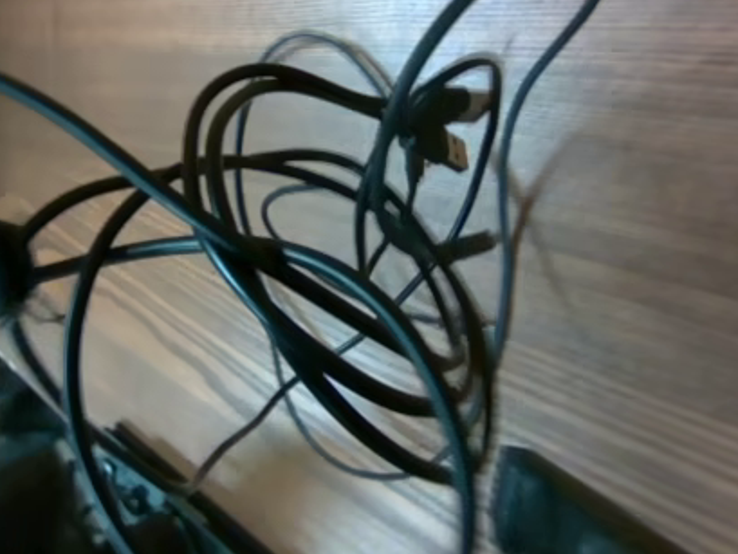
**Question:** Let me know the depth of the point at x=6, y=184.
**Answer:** 25.7 inches

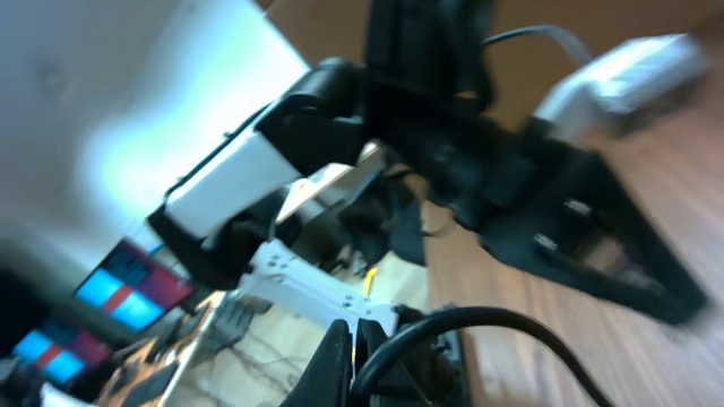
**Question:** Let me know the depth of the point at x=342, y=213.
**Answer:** 105.8 inches

